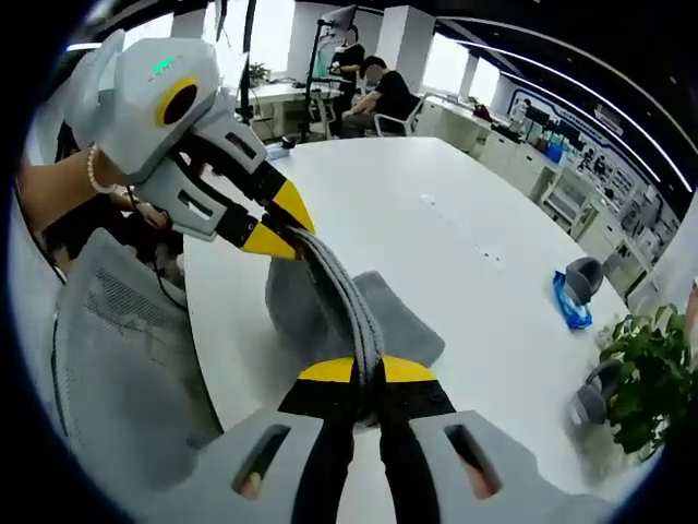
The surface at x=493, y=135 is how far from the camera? 214.6 cm
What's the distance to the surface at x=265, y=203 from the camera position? 15.7 cm
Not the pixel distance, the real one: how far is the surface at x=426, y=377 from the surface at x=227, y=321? 30.8 cm
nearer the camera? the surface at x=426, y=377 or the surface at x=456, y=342 The surface at x=426, y=377
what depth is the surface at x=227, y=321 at 28.9 cm
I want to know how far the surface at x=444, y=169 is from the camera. 78.6 cm
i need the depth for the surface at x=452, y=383 27.6 cm
